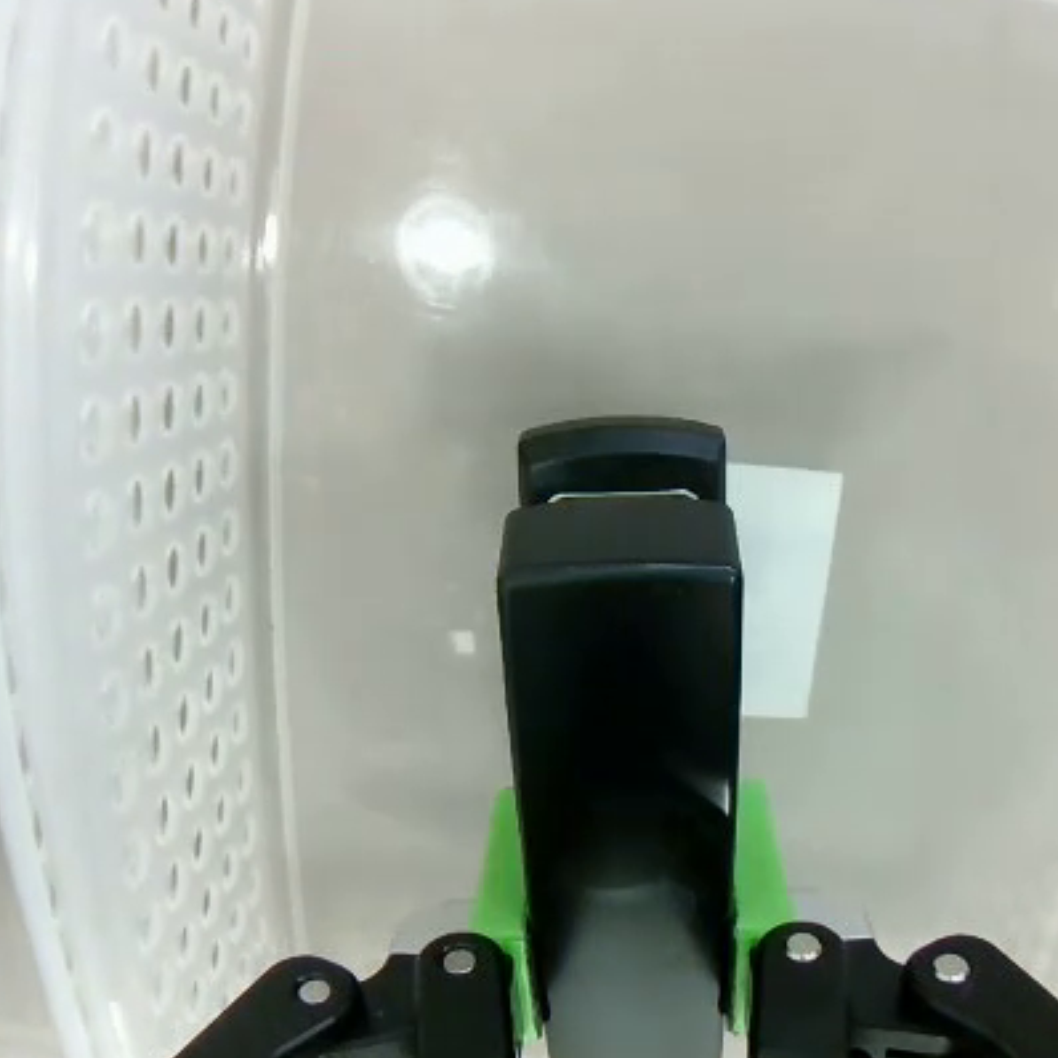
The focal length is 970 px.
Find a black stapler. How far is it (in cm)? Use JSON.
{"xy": [620, 798], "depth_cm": 10.9}
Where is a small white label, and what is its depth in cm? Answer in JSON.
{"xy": [790, 594], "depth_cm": 18.4}
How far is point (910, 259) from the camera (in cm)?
16.9
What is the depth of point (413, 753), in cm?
18.5
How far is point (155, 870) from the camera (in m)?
0.13
